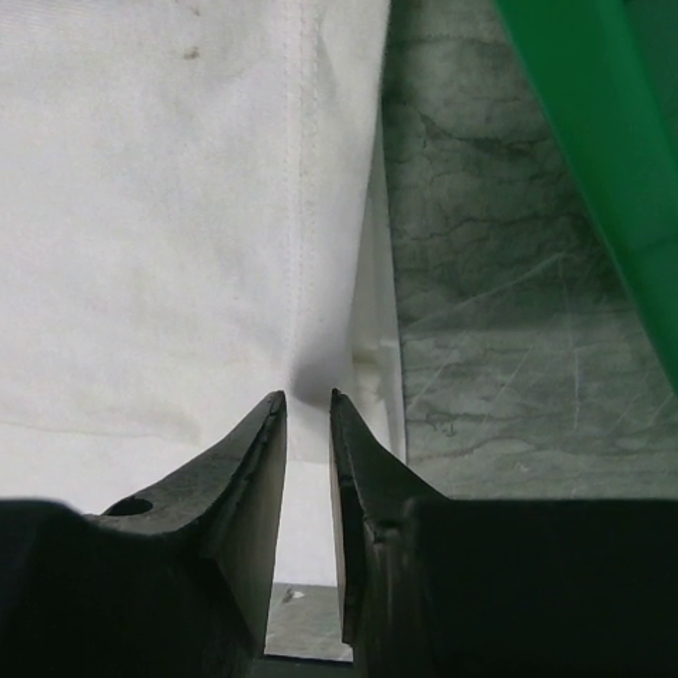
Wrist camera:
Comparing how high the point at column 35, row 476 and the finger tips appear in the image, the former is lower.
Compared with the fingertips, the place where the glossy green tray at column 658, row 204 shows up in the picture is higher.
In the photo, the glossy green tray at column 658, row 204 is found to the right of the gripper.
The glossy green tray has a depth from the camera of 7.4 cm.
